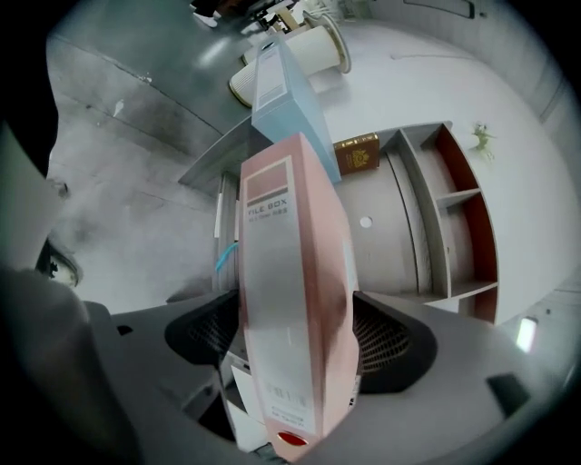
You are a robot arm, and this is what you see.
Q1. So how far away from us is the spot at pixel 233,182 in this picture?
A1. Roughly 62.4 cm

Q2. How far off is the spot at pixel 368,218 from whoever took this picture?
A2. Roughly 51.0 cm

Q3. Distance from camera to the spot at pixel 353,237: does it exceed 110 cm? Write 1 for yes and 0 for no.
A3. 0

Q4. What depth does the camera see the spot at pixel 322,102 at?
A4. Roughly 76.3 cm

